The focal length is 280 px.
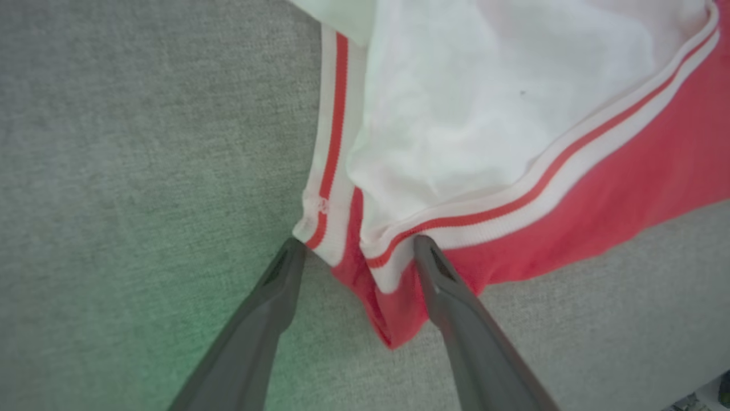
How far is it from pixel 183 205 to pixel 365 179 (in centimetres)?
6.2

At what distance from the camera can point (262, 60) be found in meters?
0.093

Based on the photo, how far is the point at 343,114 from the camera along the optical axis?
0.326ft

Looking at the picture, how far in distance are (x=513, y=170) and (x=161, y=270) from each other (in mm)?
137

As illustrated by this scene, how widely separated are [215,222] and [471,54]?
110 millimetres

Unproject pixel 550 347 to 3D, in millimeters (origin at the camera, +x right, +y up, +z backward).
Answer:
(83, -66, -122)

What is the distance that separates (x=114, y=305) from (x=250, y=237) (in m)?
0.053

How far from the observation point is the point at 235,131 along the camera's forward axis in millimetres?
94

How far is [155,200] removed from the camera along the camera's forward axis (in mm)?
93

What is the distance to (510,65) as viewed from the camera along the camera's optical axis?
0.108 metres

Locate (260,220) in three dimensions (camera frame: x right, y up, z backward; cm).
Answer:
(-3.6, -0.7, -9.7)

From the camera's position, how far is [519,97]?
0.364 feet

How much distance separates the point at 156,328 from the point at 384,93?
0.115m

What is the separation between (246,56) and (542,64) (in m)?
0.111

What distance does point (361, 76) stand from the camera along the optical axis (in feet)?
0.322

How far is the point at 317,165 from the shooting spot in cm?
9.9

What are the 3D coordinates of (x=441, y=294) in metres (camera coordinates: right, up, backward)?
(0.021, -0.026, -0.077)

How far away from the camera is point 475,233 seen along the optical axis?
112 millimetres
